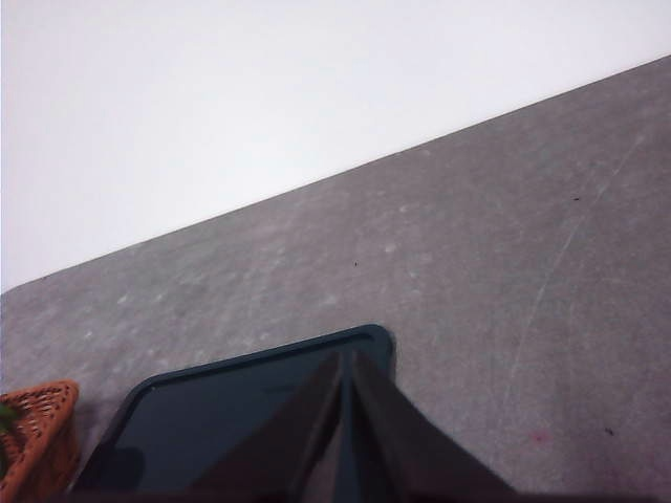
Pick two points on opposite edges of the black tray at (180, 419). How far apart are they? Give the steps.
Actual size ≈ 26.2 cm
Edges: (74, 486), (353, 328)
Apparent size = √((353 − 74)² + (486 − 328)²) = 321 px
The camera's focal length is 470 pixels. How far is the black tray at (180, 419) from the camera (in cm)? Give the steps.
Distance from the camera = focal length × actual size ÷ apparent size = 470 × 26.2 ÷ 321 = 38.4 cm
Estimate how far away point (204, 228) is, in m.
0.802
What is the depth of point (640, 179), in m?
0.440
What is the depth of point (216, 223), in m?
0.800
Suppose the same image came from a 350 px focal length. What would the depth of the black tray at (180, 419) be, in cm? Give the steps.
Distance from the camera = focal length × actual size ÷ apparent size = 350 × 26.2 ÷ 321 = 28.6 cm
